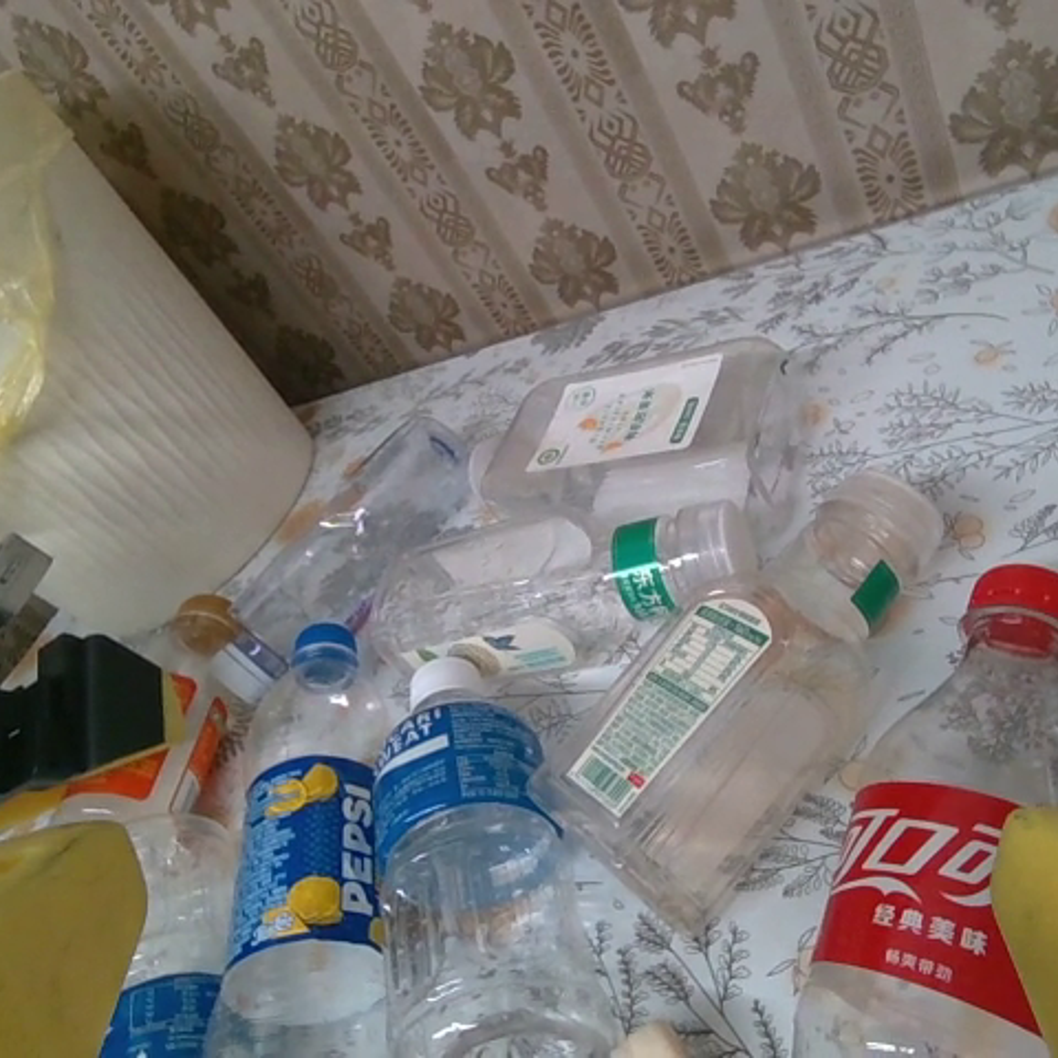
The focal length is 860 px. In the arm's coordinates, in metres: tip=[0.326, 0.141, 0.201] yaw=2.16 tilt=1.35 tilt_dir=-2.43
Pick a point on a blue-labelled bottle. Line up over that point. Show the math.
Blue-labelled bottle: at (488, 884)
Spot straight below the gripper: below the picture
Error right in the picture ≈ -0.099 m
Error up in the picture ≈ 0.083 m
Picture right, in the arm's axes = (cos(yaw), sin(yaw)) = (cos(2.16), sin(2.16)) = (-0.556, 0.831)
Picture up, in the arm's axes = (-sin(yaw), cos(yaw)) = (-0.831, -0.556)
Move = error right * picture right + error up * picture up = -0.099 * (-0.556, 0.831) + 0.083 * (-0.831, -0.556) = (-0.014, -0.128) m
Target = tip + move = (0.326, 0.141) + (-0.014, -0.128) = (0.312, 0.013) m
Length of the move = sqrt((-0.014)^2 + (-0.128)^2) = 0.129 m
Lined up before moving (within 0.02 m)? 0.129 >= 0.02, so no
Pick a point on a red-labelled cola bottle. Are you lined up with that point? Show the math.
Red-labelled cola bottle: at (948, 884)
Spot straight below the gripper: below the picture
Error right in the picture ≈ 0.028 m
Error up in the picture ≈ 0.045 m
Picture right, in the arm's axes = (cos(yaw), sin(yaw)) = (cos(2.16), sin(2.16)) = (-0.556, 0.831)
Picture up, in the arm's axes = (-sin(yaw), cos(yaw)) = (-0.831, -0.556)
Move = error right * picture right + error up * picture up = 0.028 * (-0.556, 0.831) + 0.045 * (-0.831, -0.556) = (-0.053, -0.002) m
Target = tip + move = (0.326, 0.141) + (-0.053, -0.002) = (0.273, 0.139) m
Length of the move = sqrt((-0.053)^2 + (-0.002)^2) = 0.053 m
Lined up (within 0.02 m)? 0.053 >= 0.02, so no
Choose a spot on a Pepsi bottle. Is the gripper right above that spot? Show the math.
Pepsi bottle: at (311, 862)
Spot straight below the gripper: below the picture
Error right in the picture ≈ -0.172 m
Error up in the picture ≈ 0.110 m
Picture right, in the arm's axes = (cos(yaw), sin(yaw)) = (cos(2.16), sin(2.16)) = (-0.556, 0.831)
Picture up, in the arm's axes = (-sin(yaw), cos(yaw)) = (-0.831, -0.556)
Move = error right * picture right + error up * picture up = -0.172 * (-0.556, 0.831) + 0.110 * (-0.831, -0.556) = (0.004, -0.204) m
Target = tip + move = (0.326, 0.141) + (0.004, -0.204) = (0.330, -0.063) m
Length of the move = sqrt(0.004^2 + (-0.204)^2) = 0.204 m
Lined up (within 0.02 m)? 0.204 >= 0.02, so no
